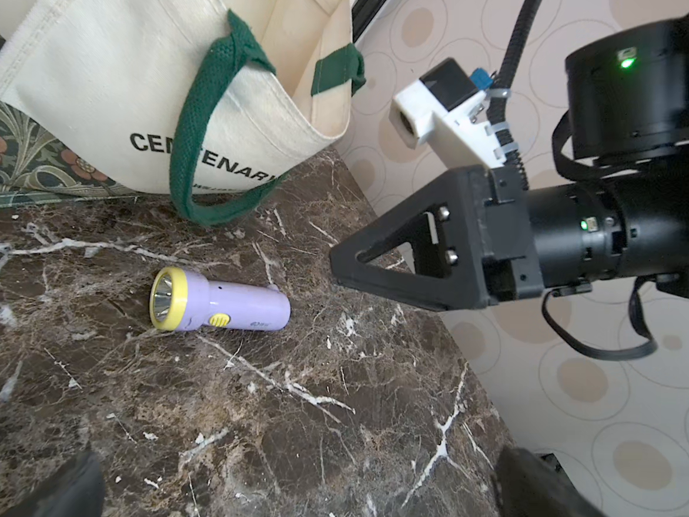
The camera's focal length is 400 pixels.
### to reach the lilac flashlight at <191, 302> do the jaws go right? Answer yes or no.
no

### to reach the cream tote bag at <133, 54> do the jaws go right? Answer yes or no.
no

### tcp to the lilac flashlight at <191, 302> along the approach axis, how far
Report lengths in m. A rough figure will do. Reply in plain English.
Looking down the gripper's axis, the fingertips are behind the lilac flashlight at <191, 302> by 0.18m.

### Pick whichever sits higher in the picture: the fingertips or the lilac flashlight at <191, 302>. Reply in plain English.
In the picture, the lilac flashlight at <191, 302> appears higher than the fingertips.

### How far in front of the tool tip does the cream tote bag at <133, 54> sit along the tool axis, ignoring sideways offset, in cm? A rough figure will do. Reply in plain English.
Along the gripper's pointing direction, the cream tote bag at <133, 54> lies ahead of the fingertips by 18cm.

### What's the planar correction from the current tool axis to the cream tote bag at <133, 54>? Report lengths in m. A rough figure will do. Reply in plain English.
In the tool frame, pointing the fingers straight at the cream tote bag at <133, 54> calls for a shift of 0.09m left and 0.08m up.

